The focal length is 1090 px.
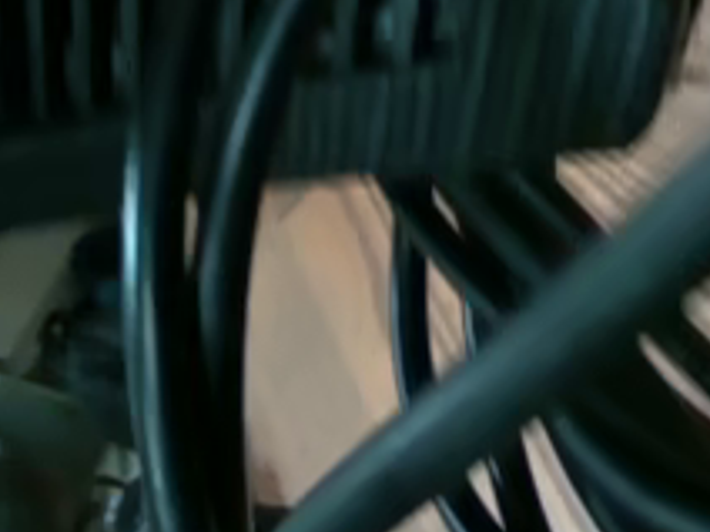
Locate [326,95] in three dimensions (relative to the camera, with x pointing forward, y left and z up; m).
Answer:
(0.086, 0.002, 0.014)

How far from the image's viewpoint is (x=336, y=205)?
0.57 metres

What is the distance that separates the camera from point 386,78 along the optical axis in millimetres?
84

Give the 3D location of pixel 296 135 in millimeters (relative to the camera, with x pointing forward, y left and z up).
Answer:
(88, 5, 11)

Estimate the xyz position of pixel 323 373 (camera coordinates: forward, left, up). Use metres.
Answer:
(0.513, 0.016, -0.049)

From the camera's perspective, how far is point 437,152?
0.09m

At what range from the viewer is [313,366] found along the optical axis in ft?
1.72

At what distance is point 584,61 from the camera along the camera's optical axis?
0.262 feet

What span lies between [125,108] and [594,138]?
1.52 inches

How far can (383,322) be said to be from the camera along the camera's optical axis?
0.49 m

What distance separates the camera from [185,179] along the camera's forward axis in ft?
0.28

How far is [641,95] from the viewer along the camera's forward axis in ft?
0.26

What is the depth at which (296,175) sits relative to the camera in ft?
0.29
